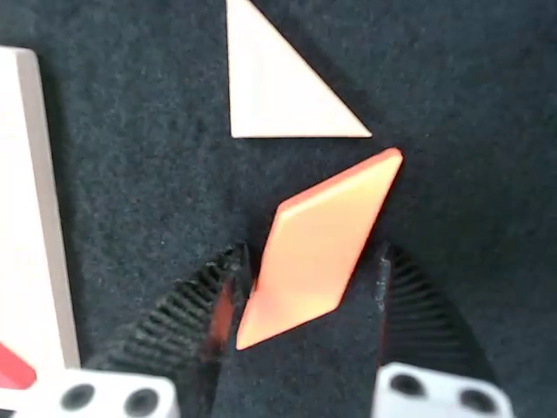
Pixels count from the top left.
Checking: how far is the spot at (171, 45) from my camera right now in centimetres? Tell me briefly. Around 10.2 centimeters.
Checking: how far is the pale triangle near (273, 82) from my camera right now in centimetres? Tell me briefly. Around 9.7 centimeters.
Checking: how far is the orange parallelogram near (318, 247) from my camera right now in centimetres? Tell me briefly. Around 11.4 centimeters.
Checking: how far is the spot at (495, 194) from my camera right now in centimetres? Tell me briefly. Around 11.4 centimeters.
Checking: how far is the spot at (113, 397) from my camera right now in centimetres? Tell me briefly. Around 7.5 centimeters.
Checking: how far is the spot at (13, 117) from my camera right now in centimetres? Tell me briefly. Around 10.4 centimeters.
